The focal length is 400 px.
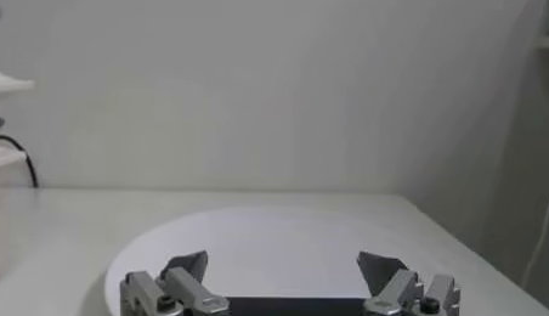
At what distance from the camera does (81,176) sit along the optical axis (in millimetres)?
664

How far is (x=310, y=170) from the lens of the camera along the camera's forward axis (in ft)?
2.332

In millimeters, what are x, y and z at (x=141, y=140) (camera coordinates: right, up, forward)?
(-223, 29, 662)

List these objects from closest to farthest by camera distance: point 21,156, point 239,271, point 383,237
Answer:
1. point 21,156
2. point 239,271
3. point 383,237

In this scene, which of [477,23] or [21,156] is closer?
[21,156]

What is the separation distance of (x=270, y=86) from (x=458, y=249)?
14.70 inches

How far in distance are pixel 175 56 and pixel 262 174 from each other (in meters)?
0.245

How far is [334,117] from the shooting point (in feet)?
2.275

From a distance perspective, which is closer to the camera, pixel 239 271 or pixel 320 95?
pixel 239 271

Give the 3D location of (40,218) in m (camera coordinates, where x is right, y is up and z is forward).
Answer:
(-0.322, -0.083, 0.535)

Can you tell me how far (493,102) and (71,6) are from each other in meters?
0.731

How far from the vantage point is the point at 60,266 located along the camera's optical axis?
412 millimetres

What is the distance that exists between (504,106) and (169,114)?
0.598 meters

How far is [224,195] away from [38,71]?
356 mm

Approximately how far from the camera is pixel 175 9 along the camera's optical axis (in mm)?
621

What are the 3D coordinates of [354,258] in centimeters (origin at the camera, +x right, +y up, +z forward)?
(9.3, -11.7, 46.5)

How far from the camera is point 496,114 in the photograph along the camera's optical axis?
73.2 centimetres

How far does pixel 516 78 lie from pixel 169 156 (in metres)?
0.631

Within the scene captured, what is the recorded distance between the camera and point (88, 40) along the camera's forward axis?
0.620 m

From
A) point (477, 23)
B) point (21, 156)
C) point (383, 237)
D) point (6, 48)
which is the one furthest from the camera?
point (477, 23)

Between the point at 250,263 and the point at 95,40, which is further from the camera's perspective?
the point at 95,40

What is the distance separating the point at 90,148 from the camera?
655 mm

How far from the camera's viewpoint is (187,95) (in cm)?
65.4
